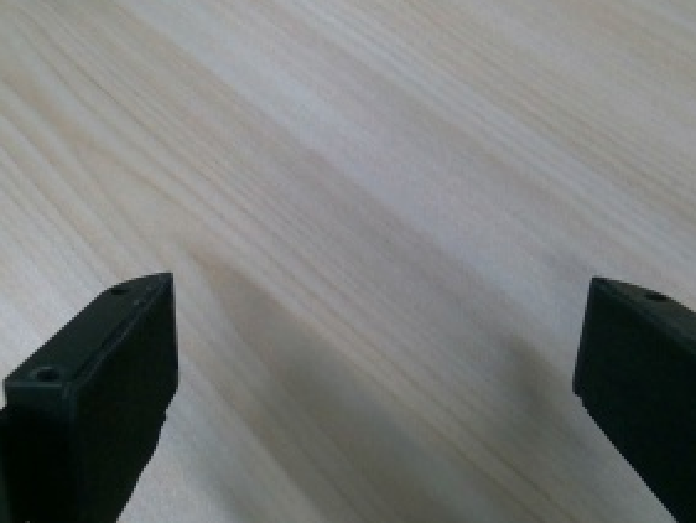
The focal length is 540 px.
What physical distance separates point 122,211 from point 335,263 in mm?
56

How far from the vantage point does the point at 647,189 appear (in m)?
0.125

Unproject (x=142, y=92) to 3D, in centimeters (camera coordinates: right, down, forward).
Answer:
(-5.6, -4.6, 14.3)

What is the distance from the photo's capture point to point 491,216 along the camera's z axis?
0.127 meters

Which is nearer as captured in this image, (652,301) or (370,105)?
(652,301)

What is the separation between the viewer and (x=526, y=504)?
109 mm

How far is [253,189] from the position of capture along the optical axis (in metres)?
0.133

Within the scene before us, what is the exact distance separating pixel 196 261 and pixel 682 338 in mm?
98

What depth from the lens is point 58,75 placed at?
146mm

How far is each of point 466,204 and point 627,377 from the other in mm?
57

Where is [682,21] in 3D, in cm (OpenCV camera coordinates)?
(8.3, -6.0, 13.8)

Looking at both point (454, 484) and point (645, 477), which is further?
point (454, 484)

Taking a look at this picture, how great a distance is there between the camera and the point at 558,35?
0.455 feet

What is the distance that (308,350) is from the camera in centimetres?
12.1

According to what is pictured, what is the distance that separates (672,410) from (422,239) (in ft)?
0.210

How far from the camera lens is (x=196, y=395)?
0.119m

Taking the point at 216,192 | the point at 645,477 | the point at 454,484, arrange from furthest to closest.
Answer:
the point at 216,192
the point at 454,484
the point at 645,477

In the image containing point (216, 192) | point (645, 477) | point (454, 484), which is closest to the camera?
point (645, 477)

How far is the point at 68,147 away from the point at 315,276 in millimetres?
76

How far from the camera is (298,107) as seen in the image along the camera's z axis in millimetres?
138

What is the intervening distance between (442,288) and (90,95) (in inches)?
4.22

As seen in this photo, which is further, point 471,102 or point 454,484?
point 471,102

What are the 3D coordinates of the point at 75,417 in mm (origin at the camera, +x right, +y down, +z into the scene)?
(-32, 18, 61)
